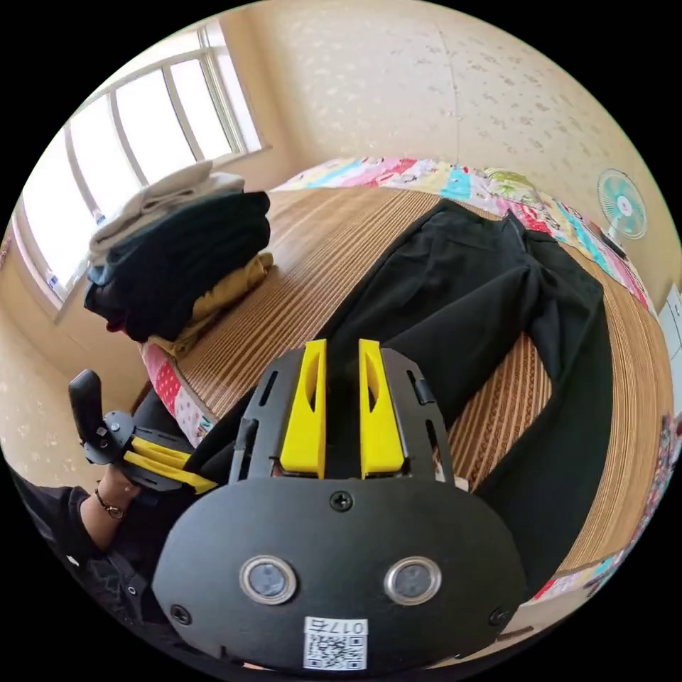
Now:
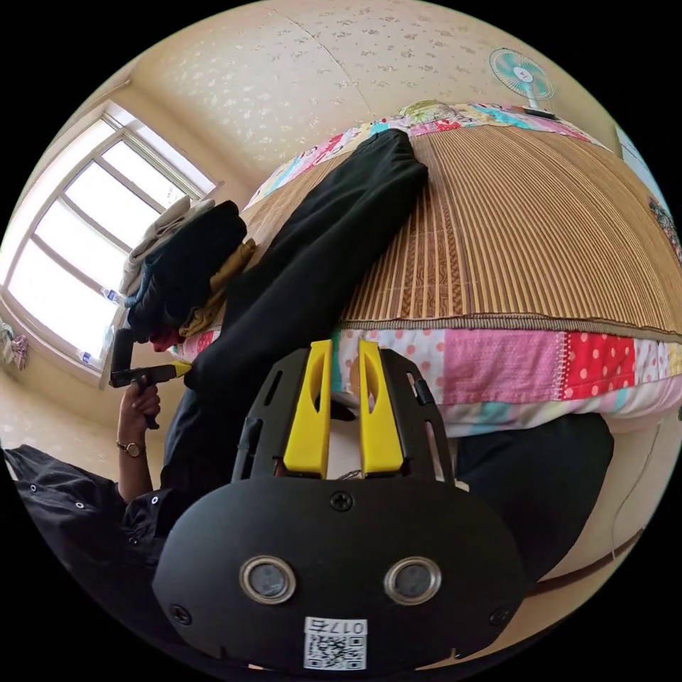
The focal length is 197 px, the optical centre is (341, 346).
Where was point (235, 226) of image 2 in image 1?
[255, 230]
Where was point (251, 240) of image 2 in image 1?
[268, 255]
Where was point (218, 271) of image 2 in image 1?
[210, 292]
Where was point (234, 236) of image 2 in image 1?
[248, 245]
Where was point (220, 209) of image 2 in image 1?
[246, 199]
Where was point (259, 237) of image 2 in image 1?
[282, 254]
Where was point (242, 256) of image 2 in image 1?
[249, 281]
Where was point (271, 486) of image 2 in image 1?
on the gripper
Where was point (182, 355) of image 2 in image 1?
[140, 360]
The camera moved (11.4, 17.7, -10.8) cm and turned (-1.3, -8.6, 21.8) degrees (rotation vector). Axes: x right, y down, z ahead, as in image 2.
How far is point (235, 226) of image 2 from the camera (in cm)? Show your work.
In image 1: (255, 230)
Lens distortion: too large to triangulate
Depth by eye ≈ 45.2 cm
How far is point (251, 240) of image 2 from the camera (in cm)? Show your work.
In image 1: (268, 255)
Lens distortion: too large to triangulate
Depth by eye ≈ 51.0 cm
